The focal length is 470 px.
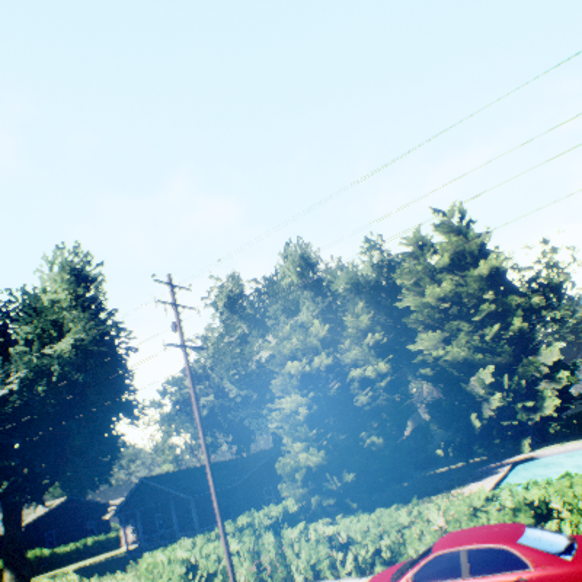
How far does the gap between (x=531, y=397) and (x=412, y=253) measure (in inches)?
704

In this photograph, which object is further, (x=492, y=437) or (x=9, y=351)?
(x=492, y=437)

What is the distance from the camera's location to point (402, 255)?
49.2m

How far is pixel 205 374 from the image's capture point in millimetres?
50442

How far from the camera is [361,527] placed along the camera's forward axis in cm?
1414

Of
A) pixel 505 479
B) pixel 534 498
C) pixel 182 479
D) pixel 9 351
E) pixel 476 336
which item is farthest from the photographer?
pixel 476 336

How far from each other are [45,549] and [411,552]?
144 feet

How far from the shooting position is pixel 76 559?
4270 cm

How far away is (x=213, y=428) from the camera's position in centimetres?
5089

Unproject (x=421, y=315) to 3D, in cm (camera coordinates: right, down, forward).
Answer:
(1275, 274, 4622)

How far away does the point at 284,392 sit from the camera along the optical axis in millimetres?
28616

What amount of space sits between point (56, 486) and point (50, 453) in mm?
41101

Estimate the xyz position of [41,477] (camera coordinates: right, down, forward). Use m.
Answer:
(-16.10, 12.16, 28.13)

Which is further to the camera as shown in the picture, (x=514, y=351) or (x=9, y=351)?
(x=514, y=351)

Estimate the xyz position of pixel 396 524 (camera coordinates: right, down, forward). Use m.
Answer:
(3.11, 6.93, 12.97)

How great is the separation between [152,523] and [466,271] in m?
38.4

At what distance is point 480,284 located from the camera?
45.0m

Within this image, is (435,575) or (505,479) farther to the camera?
(505,479)

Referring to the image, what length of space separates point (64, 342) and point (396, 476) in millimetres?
25439

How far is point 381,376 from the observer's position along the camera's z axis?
134ft

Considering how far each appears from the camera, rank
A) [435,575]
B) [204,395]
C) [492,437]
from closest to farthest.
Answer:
[435,575] < [492,437] < [204,395]

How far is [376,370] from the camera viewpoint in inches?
1626

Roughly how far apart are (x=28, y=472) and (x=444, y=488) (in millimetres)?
28725
